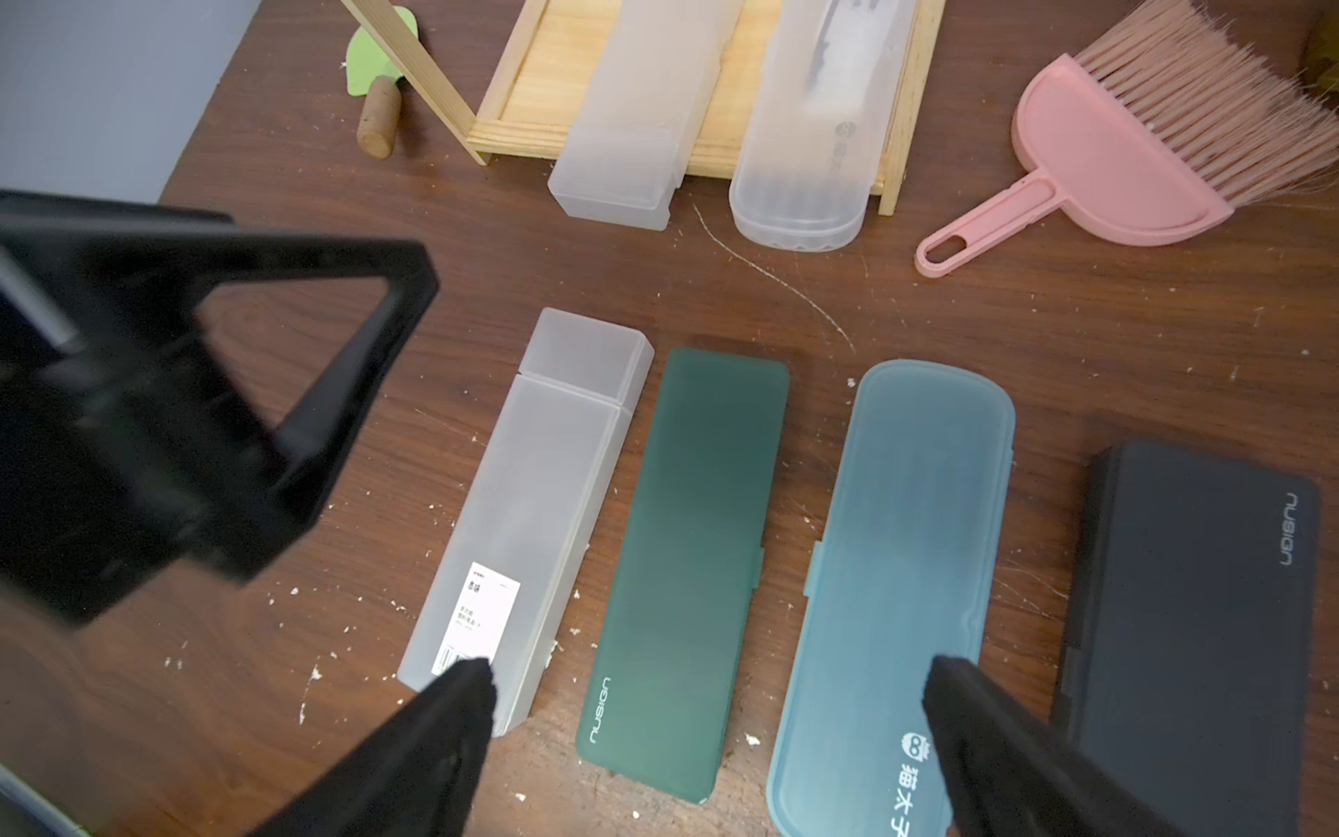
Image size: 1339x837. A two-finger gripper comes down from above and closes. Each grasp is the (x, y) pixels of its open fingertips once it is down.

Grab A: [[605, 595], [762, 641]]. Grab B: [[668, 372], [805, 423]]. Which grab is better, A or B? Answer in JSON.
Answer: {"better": "A", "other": "off_balance"}

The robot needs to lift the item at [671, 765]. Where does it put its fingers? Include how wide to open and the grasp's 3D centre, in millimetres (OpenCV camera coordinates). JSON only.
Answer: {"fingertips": [[621, 530], [778, 571]], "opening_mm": 90, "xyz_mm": [6, 66, 257]}

